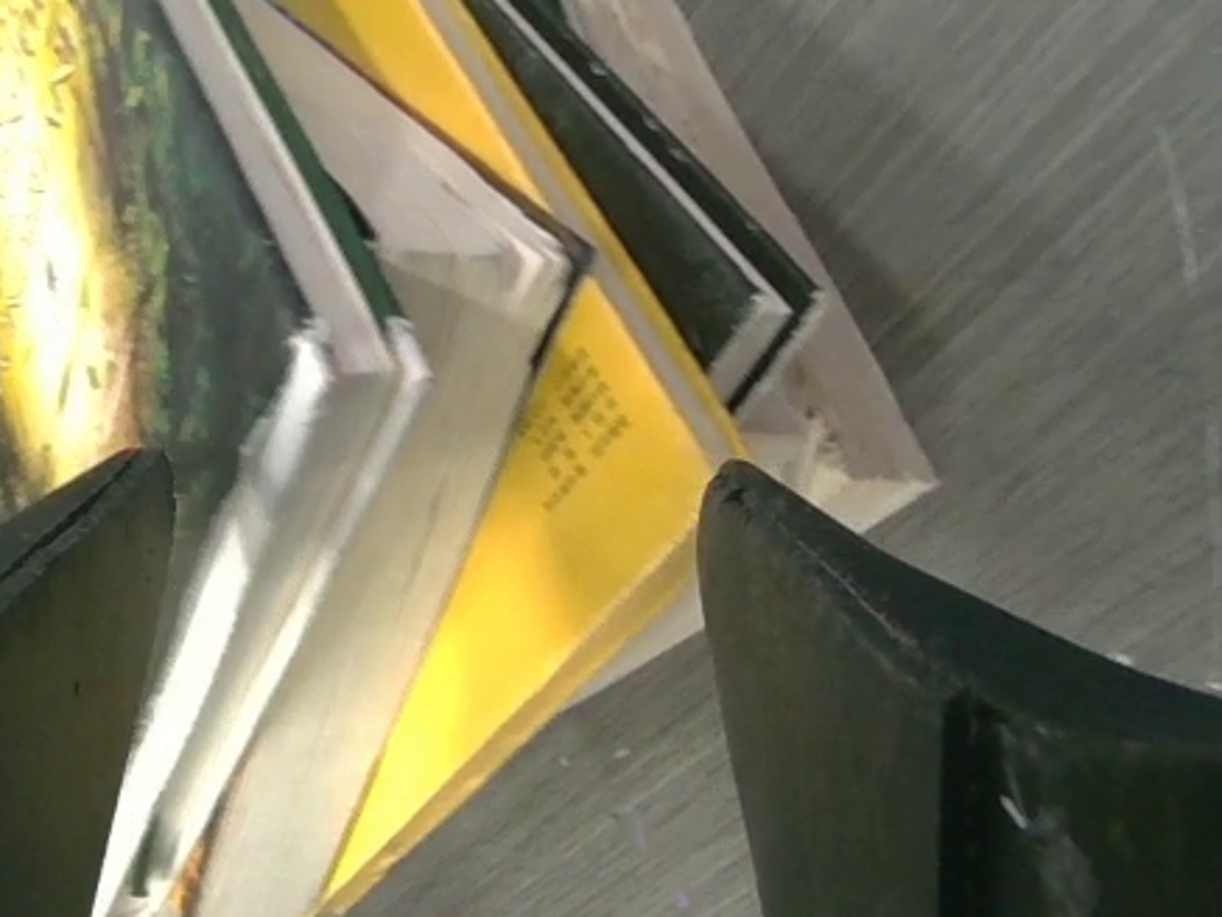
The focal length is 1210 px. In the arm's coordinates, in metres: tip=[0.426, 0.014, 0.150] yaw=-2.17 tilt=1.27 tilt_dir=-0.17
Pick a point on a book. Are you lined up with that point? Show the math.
Book: pixel (627, 434)
Spot straight below the gripper: (623, 491)
Error right in the picture ≈ 0.002 m
Error up in the picture ≈ 0.008 m
Picture right, in the arm's axes = (cos(yaw), sin(yaw)) = (cos(-2.17), sin(-2.17)) = (-0.564, -0.826)
Picture up, in the arm's axes = (-sin(yaw), cos(yaw)) = (0.826, -0.564)
Move = error right × picture right + error up × picture up = 0.002 × (-0.564, -0.826) + 0.008 × (0.826, -0.564) = (0.005, -0.006) m
Target = tip + move = (0.426, 0.014) + (0.005, -0.006) = (0.431, 0.008) m
Length of the move = √(0.005² + (-0.006)²) = 0.008 m
Lined up (within 0.02 m)? 0.008 < 0.02, so yes
